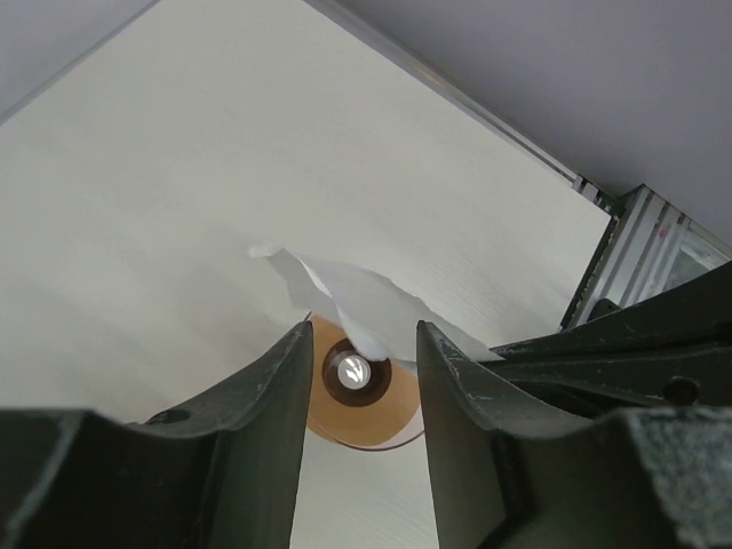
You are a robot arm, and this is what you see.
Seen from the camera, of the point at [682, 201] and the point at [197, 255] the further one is the point at [682, 201].
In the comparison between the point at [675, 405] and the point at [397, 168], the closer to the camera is the point at [675, 405].
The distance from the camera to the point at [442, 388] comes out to four inches.
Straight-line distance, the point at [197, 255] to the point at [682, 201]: twenty-seven inches.
